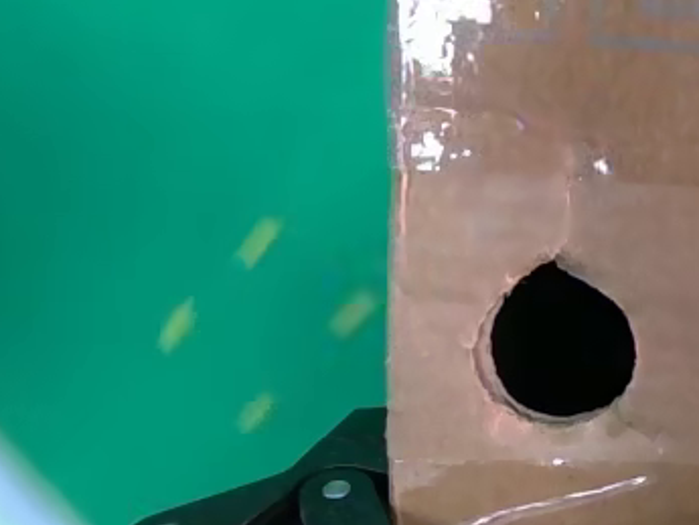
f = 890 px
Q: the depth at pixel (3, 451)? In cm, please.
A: 54.0 cm
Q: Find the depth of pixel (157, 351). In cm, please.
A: 49.6 cm
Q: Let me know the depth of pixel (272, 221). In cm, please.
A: 47.1 cm
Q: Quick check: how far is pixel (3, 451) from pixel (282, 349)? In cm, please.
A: 18.3 cm
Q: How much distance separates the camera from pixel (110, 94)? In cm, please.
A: 49.8 cm
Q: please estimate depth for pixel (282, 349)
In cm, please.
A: 47.2 cm
